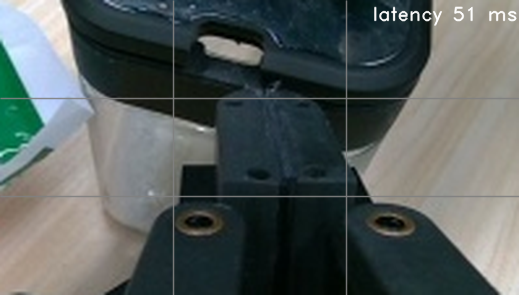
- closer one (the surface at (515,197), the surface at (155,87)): the surface at (155,87)
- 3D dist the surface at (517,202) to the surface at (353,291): 15.3 cm
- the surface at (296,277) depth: 8.4 cm
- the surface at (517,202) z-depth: 20.3 cm
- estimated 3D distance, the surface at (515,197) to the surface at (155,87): 15.3 cm
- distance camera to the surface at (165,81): 9.6 cm
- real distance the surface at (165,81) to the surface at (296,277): 3.9 cm
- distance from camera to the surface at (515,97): 23.0 cm
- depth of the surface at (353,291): 7.2 cm
